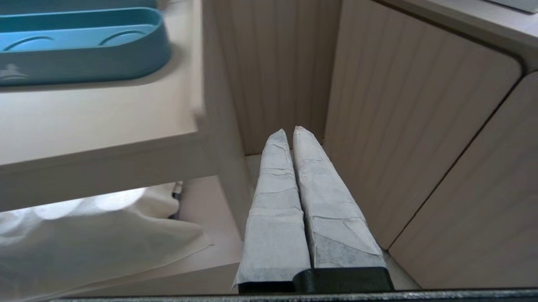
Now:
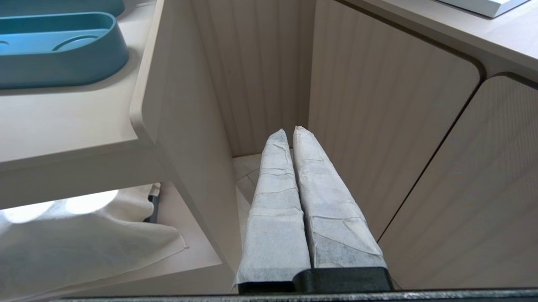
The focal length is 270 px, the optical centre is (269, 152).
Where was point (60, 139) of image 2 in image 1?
[118, 132]
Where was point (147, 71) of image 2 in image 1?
[200, 66]
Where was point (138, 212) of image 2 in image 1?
[164, 209]
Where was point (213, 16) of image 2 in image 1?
[234, 14]
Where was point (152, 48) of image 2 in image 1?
[200, 44]
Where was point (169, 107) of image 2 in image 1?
[214, 102]
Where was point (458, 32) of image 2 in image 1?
[499, 28]
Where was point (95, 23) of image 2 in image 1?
[139, 18]
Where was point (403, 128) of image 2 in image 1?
[432, 125]
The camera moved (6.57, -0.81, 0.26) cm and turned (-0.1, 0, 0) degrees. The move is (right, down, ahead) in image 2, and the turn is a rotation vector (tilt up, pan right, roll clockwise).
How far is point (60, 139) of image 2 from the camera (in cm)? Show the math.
Match in image 1: (118, 132)
Lens distortion: small
Without the rotation = (118, 132) rotated by (0.1, 0, 0) degrees = (118, 132)
Shift in x = 118 - 60 = 58 px
Pixels from centre = 118 - 269 = -151 px
Depth = (focal length · move right - pixels from centre · move ahead) / shift = (270 · 6.57 - (-151) · 0.26) / 58 = (1773.9 - (-39.26)) / 58 = 1813.16 / 58 = 31.3 cm
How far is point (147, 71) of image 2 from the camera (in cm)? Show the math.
Match in image 1: (200, 66)
Lens distortion: small
Without the rotation = (200, 66) rotated by (0.1, 0, 0) degrees = (200, 65)
Shift in x = 200 - 147 = 53 px
Pixels from centre = 200 - 269 = -69 px
Depth = (focal length · move right - pixels from centre · move ahead) / shift = (270 · 6.57 - (-69) · 0.26) / 53 = (1773.9 - (-17.94)) / 53 = 1791.84 / 53 = 33.8 cm
